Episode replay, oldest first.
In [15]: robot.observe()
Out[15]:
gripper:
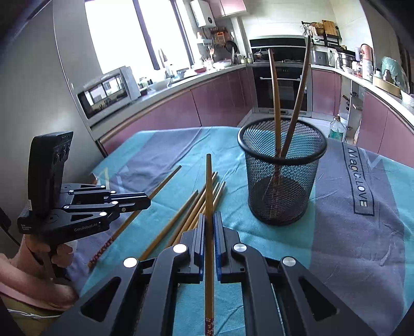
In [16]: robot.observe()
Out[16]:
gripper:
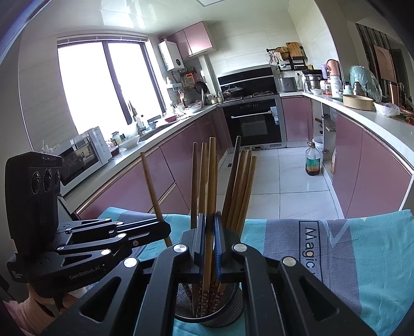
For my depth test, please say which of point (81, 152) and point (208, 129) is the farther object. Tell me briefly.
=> My answer is point (208, 129).
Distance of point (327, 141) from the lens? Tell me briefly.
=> About 1.16m.
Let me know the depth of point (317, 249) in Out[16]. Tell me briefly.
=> Depth: 0.19m.
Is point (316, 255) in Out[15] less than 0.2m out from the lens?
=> Yes
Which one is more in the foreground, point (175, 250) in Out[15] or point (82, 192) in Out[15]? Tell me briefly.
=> That would be point (175, 250) in Out[15].
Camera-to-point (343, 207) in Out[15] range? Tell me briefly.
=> 0.15m.
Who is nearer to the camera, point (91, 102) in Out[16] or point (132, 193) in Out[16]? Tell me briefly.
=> Point (132, 193) in Out[16] is nearer.
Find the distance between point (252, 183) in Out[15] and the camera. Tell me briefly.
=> Roughly 0.16m.
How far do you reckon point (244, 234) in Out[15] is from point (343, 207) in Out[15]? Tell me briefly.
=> Somewhere around 0.14m.
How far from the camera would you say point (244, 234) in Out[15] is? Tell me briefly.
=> Close to 0.17m.
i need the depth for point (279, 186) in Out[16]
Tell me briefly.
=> I'd estimate 1.42m.
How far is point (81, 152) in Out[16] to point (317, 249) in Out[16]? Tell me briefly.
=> Estimated: 1.03m.
